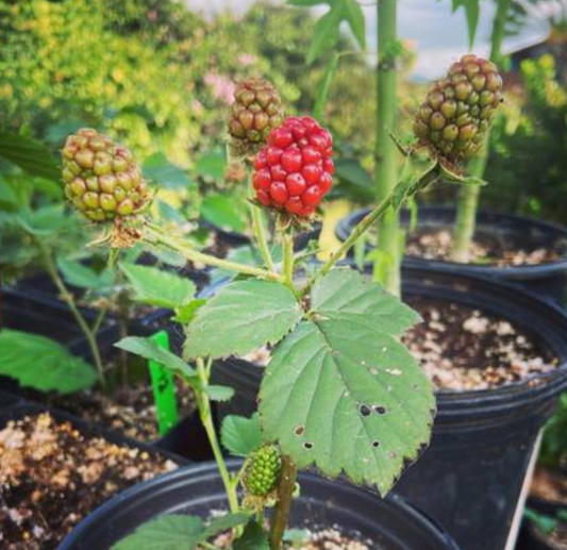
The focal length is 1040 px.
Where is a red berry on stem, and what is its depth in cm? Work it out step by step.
Position in the image: (295, 167)
Edges: (282, 210), (310, 117)
Apparent size = √((310 − 282)² + (210 − 117)²) = 97 px
True size ≈ 2.5 cm
Distance from the camera = focal length × true size ÷ apparent size = 1040 × 2.5 ÷ 97 = 26.8 cm
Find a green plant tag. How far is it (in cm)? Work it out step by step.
Position in the image: (163, 388)
Edges: (157, 332), (166, 432)
Apparent size = √((166 − 157)² + (432 − 332)²) = 100 px
True size ≈ 4.9 cm
Distance from the camera = focal length × true size ÷ apparent size = 1040 × 4.9 ÷ 100 = 51.0 cm
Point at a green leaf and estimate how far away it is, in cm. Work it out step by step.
Position in the image: (349, 387)
Edges: (340, 270), (355, 481)
Apparent size = √((355 − 340)² + (481 − 270)²) = 212 px
True size ≈ 5.4 cm
Distance from the camera = focal length × true size ÷ apparent size = 1040 × 5.4 ÷ 212 = 26.5 cm
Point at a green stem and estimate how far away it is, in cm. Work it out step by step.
Position in the image: (213, 435)
Edges: (197, 359), (234, 513)
Apparent size = √((234 − 197)² + (513 − 359)²) = 158 px
True size ≈ 5.5 cm
Distance from the camera = focal length × true size ÷ apparent size = 1040 × 5.5 ÷ 158 = 36.2 cm
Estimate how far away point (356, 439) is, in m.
0.259
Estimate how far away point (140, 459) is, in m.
0.479
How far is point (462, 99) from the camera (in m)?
0.265
